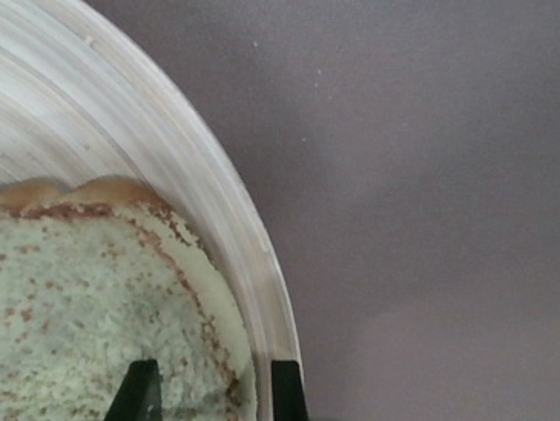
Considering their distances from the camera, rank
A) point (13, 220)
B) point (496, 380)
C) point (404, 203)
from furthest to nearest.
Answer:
1. point (496, 380)
2. point (404, 203)
3. point (13, 220)

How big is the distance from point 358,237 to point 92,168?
0.093 m

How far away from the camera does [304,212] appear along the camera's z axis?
197mm

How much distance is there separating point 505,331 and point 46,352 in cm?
15.5

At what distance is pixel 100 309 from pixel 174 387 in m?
0.027

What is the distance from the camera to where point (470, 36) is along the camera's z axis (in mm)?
181

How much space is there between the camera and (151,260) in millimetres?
138

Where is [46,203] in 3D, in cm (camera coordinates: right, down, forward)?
(-5.4, -0.2, 13.4)

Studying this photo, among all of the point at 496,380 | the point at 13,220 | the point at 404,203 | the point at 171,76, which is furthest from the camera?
the point at 496,380

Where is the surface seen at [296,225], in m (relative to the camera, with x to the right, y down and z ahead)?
(0.005, 0.005, 0.197)

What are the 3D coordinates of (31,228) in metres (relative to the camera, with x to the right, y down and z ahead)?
(-0.056, 0.004, 0.132)

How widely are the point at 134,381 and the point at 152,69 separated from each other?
0.075 meters

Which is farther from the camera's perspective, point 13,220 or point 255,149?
point 255,149

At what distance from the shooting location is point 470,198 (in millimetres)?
200

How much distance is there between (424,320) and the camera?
0.212 meters

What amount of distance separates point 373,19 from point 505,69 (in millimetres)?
45

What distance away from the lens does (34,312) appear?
0.138m

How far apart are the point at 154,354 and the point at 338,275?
79mm

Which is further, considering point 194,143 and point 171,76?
point 171,76

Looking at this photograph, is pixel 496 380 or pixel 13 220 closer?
pixel 13 220

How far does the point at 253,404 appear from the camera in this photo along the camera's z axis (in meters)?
0.152

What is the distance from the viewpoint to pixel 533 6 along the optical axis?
0.588ft

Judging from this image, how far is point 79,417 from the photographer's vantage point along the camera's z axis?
151 mm
